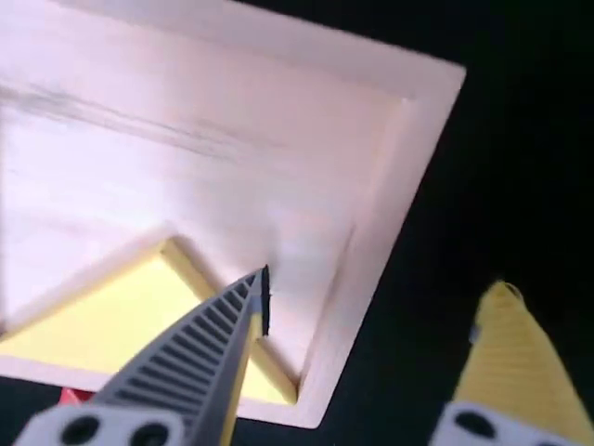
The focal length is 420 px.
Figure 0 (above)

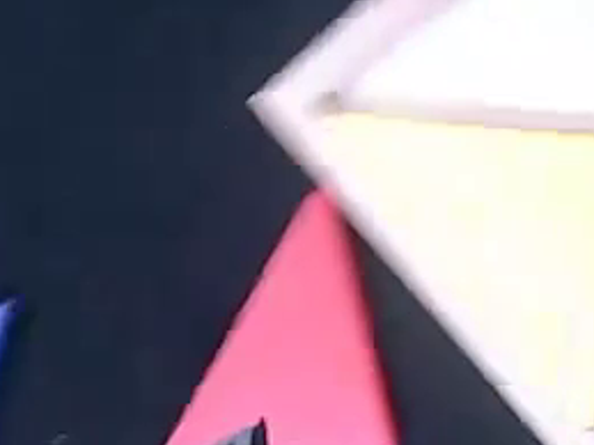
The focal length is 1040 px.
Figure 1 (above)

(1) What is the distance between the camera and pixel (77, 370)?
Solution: 10.5 inches
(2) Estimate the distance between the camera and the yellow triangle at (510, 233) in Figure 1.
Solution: 9.4 inches
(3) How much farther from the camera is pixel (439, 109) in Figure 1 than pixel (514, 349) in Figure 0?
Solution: 5.8 inches
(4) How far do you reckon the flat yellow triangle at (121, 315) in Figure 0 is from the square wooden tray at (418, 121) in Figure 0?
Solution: 3.9 inches
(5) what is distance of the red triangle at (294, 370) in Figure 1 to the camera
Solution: 10.0 inches
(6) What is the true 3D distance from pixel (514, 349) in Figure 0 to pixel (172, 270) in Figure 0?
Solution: 3.4 inches
